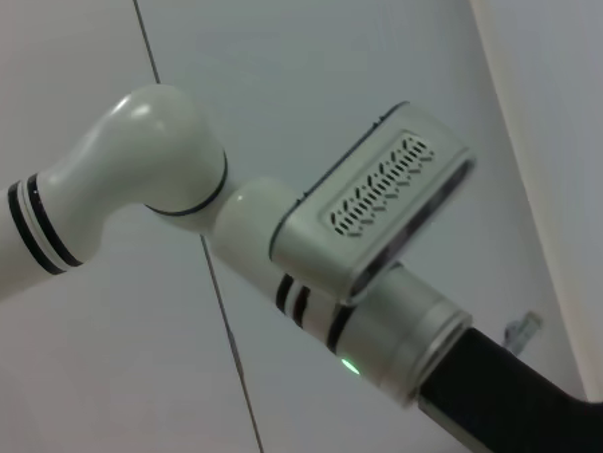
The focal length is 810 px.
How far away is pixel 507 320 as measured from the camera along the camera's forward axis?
35.73 inches

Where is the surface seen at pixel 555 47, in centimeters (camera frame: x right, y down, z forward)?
(25.1, -17.7, 80.5)

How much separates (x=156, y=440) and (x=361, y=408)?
0.703 ft

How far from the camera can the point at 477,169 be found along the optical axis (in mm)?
897

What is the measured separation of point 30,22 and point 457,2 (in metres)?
0.450

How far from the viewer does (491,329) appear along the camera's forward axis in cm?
90.2

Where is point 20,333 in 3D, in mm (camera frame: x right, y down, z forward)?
(-260, 99, 756)

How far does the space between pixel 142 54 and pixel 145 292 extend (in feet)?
0.769

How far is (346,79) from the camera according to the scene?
0.853 metres

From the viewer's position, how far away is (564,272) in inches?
35.55

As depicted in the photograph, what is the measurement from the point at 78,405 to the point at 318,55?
1.383 ft

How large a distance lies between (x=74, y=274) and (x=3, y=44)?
0.225 m

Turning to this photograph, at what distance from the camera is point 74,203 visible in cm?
44.4

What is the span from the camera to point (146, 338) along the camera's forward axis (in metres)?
0.790

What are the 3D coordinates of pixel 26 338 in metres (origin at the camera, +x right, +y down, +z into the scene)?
(-0.256, 0.104, 0.757)

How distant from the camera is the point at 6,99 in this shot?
0.758 metres

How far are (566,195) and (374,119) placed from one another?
215mm

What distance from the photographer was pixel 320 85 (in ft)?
2.771
